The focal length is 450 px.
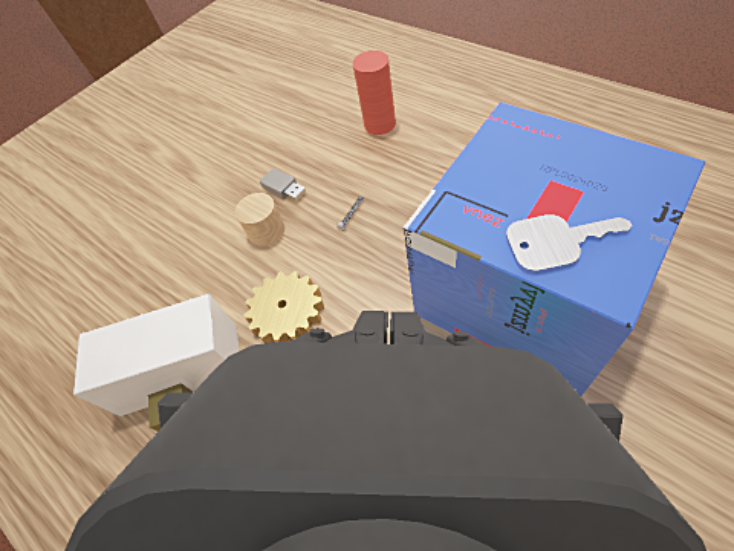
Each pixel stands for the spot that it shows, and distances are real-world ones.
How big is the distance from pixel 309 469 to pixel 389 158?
337 millimetres

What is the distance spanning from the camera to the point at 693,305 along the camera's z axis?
26.5 cm

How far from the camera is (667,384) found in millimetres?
243

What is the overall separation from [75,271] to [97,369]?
0.135 meters

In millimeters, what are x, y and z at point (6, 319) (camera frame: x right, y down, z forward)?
(-261, 32, 338)

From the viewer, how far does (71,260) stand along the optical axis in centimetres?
36.0

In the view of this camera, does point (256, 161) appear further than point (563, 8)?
No

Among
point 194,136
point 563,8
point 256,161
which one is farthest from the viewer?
point 563,8

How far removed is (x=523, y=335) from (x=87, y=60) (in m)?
2.017

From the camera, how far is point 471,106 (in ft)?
1.277

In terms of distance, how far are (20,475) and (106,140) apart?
0.300 m

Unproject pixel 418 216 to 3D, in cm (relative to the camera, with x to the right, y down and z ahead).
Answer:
(2.5, -2.8, 21.7)

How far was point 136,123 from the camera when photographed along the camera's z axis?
446 millimetres

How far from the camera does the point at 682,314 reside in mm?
263

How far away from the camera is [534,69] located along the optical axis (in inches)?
15.89

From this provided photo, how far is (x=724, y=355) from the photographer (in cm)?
24.7
